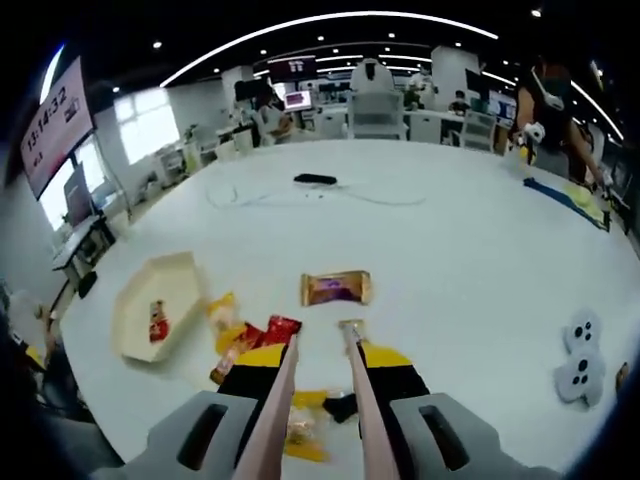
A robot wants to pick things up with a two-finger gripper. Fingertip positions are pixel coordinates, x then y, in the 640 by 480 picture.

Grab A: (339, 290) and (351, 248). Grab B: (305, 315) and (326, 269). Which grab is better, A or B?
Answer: B

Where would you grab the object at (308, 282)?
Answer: [[326, 313], [332, 269]]

